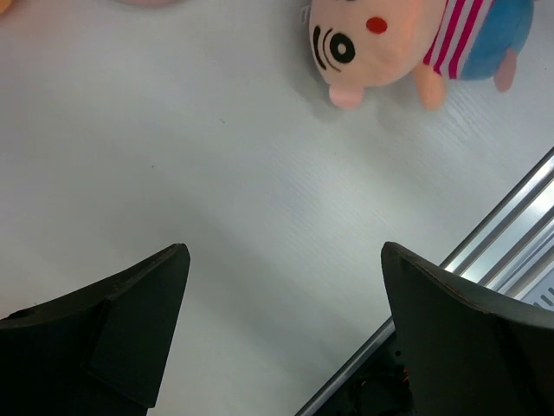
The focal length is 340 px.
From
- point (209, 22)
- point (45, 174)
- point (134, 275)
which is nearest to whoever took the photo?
point (134, 275)

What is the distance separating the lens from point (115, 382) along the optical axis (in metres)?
0.087

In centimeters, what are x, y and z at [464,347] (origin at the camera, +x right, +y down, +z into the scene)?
(4.3, 3.3, 7.9)

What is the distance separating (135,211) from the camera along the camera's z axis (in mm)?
354

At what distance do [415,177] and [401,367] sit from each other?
0.212 metres

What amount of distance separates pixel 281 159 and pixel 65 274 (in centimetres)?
26.8

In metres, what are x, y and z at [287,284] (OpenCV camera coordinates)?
(0.007, 0.083, 0.368)

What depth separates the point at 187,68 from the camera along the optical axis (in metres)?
0.327

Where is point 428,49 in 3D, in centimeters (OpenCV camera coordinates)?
(10.8, -11.7, 24.8)

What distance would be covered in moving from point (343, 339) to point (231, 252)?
15.9 cm

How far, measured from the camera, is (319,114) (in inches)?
13.15

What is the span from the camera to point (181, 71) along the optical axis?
1.074 feet

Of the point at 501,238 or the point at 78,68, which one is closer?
the point at 78,68

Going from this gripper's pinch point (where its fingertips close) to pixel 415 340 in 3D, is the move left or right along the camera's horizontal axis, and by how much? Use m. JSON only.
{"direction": "right", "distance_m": 0.043}

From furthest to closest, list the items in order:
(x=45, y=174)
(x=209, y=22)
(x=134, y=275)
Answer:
(x=45, y=174)
(x=209, y=22)
(x=134, y=275)

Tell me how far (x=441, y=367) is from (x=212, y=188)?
11.36 inches

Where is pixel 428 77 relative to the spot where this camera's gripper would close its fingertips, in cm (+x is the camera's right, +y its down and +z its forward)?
(11.6, -12.4, 11.9)

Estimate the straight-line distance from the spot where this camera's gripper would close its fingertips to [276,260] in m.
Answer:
0.216

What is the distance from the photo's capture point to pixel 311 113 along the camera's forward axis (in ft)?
1.095

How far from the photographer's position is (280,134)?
1.109 ft

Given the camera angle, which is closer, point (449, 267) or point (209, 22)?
point (209, 22)

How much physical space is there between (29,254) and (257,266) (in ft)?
0.815

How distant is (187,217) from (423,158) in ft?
0.822

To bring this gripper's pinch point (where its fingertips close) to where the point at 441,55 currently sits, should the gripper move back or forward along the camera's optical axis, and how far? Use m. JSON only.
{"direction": "forward", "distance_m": 0.100}

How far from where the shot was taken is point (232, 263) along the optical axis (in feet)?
1.193

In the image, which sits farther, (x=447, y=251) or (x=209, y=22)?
(x=447, y=251)

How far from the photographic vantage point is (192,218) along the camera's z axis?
0.355 metres
